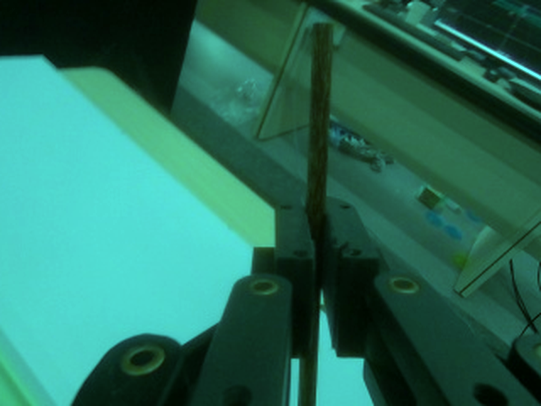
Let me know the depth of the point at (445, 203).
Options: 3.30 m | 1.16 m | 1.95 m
1.95 m

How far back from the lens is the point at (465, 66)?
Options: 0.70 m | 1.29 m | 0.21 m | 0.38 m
1.29 m

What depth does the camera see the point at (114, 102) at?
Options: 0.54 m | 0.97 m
0.54 m

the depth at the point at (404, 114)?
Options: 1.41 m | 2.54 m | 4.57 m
1.41 m

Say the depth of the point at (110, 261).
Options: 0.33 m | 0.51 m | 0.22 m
0.33 m

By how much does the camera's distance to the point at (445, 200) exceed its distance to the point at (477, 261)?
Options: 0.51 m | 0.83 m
0.51 m

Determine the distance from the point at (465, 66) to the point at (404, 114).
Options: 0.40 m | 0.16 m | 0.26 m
0.26 m

